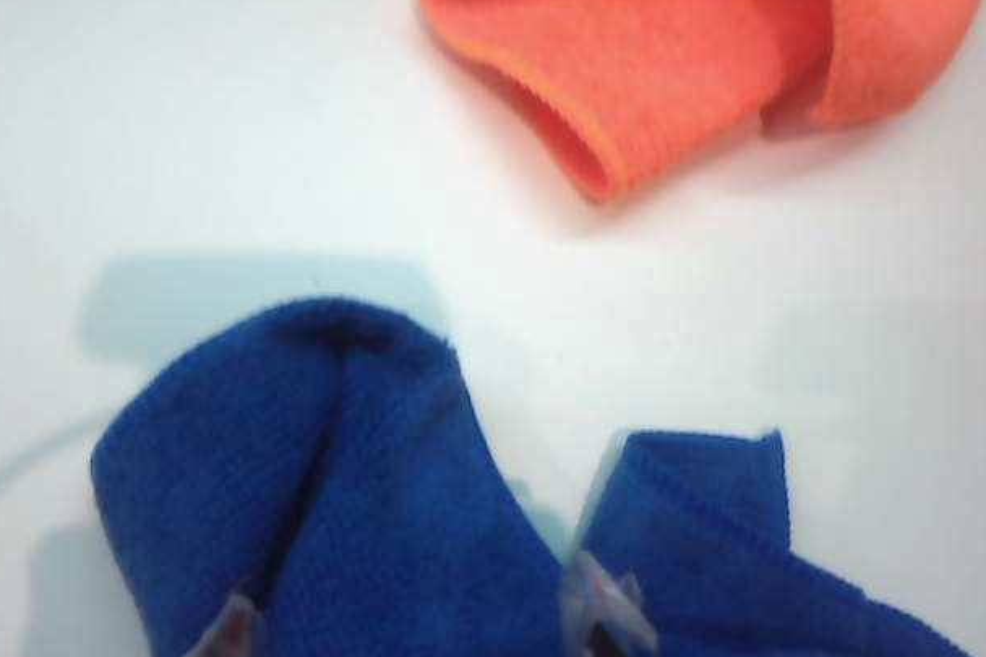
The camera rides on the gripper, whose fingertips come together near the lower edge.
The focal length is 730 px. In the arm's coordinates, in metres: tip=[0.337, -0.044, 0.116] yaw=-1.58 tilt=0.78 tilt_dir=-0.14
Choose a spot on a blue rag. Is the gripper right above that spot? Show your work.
Blue rag: at (304, 463)
Going straight down, the gripper lands at: (403, 612)
Offset right in the image: about -0.021 m
Offset up in the image: about 0.028 m
Image right, in the arm's axes = (cos(yaw), sin(yaw)) = (cos(-1.58), sin(-1.58)) = (-0.009, -1.000)
Image up, in the arm's axes = (-sin(yaw), cos(yaw)) = (1.000, -0.009)
Move = offset right * image right + offset up * image up = -0.021 * (-0.009, -1.000) + 0.028 * (1.000, -0.009) = (0.028, 0.021) m
New position = tip + move = (0.337, -0.044) + (0.028, 0.021) = (0.365, -0.023) m
Distance to move = sqrt(0.028^2 + 0.021^2) = 0.035 m
Lined up (within 0.02 m)? 0.035 >= 0.02, so no
